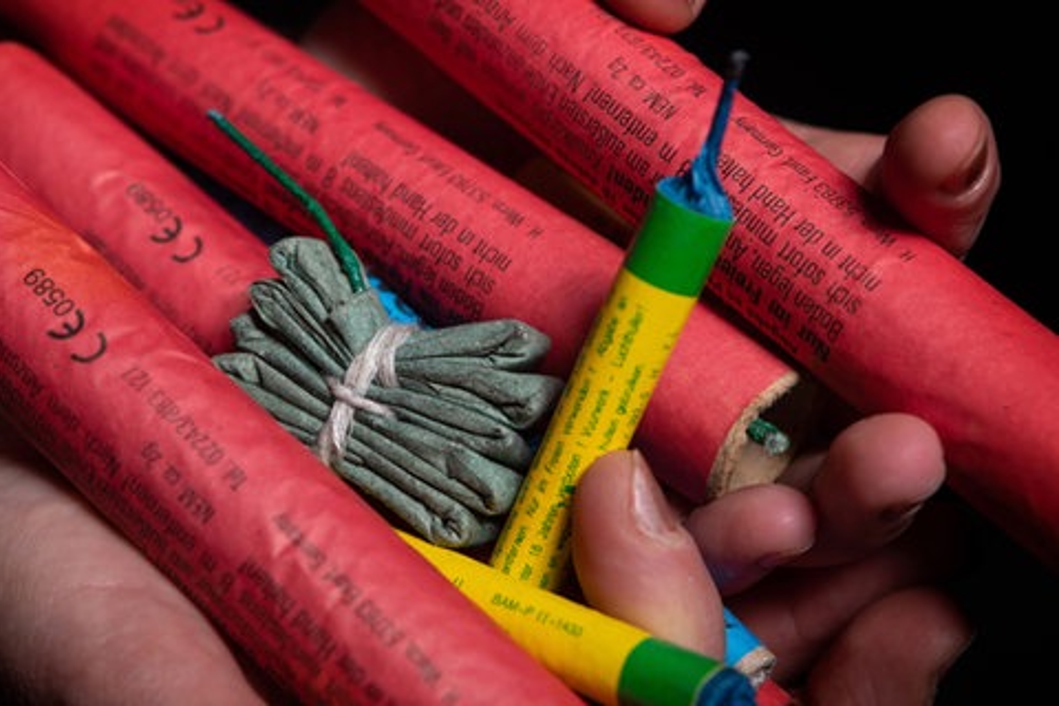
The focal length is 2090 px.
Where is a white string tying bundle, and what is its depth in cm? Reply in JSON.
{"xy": [358, 389], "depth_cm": 25.7}
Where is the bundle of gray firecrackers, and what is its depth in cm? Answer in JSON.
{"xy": [396, 393], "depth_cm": 25.6}
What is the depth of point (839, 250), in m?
0.253
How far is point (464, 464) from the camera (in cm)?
25.1
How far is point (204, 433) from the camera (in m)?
0.243
